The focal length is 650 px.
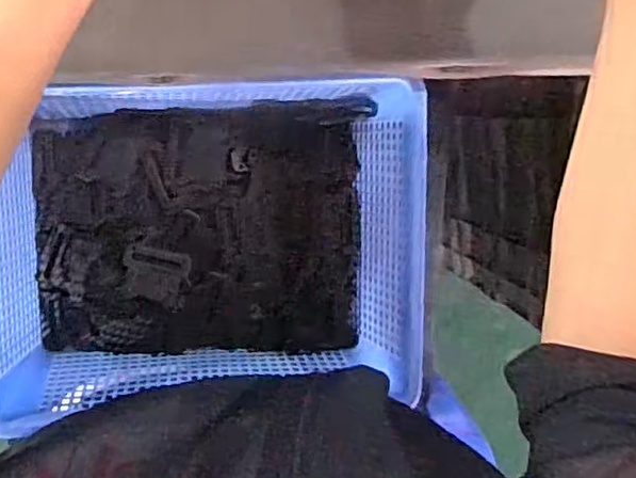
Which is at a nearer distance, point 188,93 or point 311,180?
point 188,93

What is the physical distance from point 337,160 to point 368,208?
1.74 inches

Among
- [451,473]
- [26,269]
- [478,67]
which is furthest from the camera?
[26,269]

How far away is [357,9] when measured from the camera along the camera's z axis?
389 mm

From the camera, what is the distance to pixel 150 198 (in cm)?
47.9

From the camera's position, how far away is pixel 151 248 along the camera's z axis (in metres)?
0.488

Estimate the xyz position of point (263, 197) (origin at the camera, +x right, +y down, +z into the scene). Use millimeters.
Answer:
(-43, -32, 492)

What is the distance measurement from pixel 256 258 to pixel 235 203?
4.6cm

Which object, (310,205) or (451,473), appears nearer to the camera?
(451,473)

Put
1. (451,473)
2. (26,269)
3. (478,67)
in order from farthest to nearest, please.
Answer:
(26,269) > (478,67) > (451,473)

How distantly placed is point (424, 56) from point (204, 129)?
0.165m

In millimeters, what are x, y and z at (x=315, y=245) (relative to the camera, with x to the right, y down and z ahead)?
(-4, 5, 515)

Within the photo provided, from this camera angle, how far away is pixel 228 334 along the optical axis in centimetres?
50.9

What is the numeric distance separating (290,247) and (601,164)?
0.787 feet

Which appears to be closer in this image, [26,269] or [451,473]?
[451,473]

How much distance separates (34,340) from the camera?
19.38 inches

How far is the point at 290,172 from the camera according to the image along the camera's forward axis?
0.492 meters

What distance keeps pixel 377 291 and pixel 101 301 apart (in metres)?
0.214

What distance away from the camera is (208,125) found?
0.471 metres

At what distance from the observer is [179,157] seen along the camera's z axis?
47.5 centimetres

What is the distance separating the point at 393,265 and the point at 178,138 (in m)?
0.182

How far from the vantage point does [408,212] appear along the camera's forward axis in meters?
0.459

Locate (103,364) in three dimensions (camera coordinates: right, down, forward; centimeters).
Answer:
(-16.9, 9.9, 49.4)
